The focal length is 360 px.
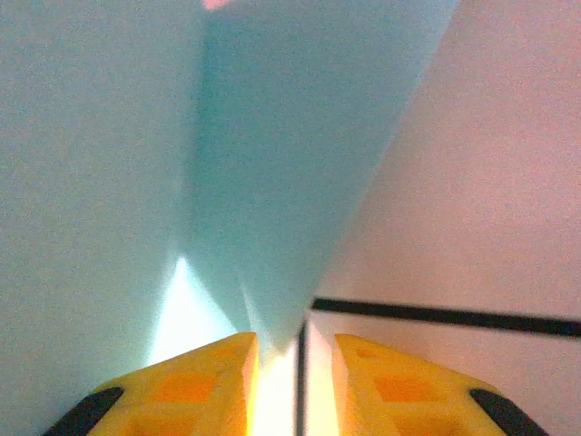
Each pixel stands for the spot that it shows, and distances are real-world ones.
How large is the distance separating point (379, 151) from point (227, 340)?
0.060 meters

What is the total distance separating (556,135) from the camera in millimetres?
75

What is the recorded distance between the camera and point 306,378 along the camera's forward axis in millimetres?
103

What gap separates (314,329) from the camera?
0.103 meters

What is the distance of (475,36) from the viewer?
86 mm

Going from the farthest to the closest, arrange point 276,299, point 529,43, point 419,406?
1. point 276,299
2. point 529,43
3. point 419,406

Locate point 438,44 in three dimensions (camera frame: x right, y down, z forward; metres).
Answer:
(0.038, -0.044, 0.090)

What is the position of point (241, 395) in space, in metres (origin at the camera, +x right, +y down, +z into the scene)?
(-0.009, 0.033, 0.068)

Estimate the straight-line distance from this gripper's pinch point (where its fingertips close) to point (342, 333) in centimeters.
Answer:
1.4

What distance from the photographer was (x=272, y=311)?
10.6 cm

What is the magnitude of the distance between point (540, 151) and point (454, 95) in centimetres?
2.3

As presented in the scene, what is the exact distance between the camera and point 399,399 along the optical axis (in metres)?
0.072

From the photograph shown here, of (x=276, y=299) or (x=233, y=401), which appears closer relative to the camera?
(x=233, y=401)

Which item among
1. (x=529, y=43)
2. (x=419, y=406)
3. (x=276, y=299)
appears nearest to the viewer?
(x=419, y=406)

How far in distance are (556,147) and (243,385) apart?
0.264 ft

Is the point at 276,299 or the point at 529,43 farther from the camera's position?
the point at 276,299

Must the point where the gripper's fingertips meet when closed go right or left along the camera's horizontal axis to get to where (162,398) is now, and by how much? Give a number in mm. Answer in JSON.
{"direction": "left", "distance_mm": 24}

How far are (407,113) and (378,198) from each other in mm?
23

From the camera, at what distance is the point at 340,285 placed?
10.0 cm

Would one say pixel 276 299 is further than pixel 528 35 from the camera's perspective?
Yes

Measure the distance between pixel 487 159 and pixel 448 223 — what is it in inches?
0.67

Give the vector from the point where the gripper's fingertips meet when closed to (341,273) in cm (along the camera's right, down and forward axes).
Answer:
(1.3, -1.9, 0.6)

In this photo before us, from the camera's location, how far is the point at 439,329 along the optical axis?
8.4cm

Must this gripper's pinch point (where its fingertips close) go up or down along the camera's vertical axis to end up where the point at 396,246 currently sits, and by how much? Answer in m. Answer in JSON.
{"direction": "up", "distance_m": 0.027}

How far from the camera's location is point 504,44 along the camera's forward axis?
0.083m

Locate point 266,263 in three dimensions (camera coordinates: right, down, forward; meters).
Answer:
(-0.006, 0.012, 0.103)

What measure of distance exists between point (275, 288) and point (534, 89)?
7.9 centimetres
